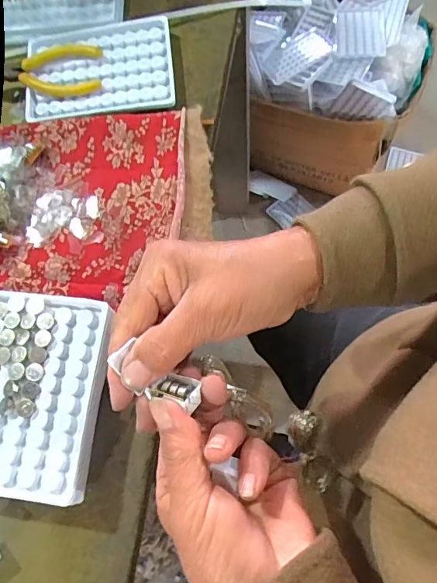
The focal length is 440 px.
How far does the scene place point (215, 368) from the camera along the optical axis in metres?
0.266

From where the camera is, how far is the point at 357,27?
832 millimetres

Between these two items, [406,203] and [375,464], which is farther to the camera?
[406,203]

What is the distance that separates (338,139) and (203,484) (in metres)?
0.822

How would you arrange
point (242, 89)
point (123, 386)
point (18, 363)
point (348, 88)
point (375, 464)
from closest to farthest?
point (375, 464) < point (123, 386) < point (18, 363) < point (242, 89) < point (348, 88)

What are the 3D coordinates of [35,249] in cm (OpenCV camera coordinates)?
(-13.9, -3.2, 33.8)

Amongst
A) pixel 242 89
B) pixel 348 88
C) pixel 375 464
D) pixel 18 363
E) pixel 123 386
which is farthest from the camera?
pixel 348 88

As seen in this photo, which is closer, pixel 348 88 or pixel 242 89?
pixel 242 89

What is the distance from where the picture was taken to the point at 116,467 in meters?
0.306

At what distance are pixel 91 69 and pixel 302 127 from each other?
0.580 m

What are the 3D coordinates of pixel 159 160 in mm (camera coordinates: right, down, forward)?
(-47, -104, 355)

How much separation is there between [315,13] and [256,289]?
87.6 cm

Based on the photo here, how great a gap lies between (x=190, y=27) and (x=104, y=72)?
0.091 meters

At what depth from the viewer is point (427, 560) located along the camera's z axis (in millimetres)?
171

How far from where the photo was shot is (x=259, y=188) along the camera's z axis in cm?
106.9

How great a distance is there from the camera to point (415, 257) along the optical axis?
0.250m

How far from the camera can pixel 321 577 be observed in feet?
0.668

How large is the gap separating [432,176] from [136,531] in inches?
11.30

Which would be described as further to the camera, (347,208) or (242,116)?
(242,116)

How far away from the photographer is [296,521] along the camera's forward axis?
225mm

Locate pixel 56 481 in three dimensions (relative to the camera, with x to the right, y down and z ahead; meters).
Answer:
(-0.101, 0.118, 0.277)

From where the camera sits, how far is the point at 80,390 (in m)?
0.292

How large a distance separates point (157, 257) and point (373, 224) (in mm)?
120
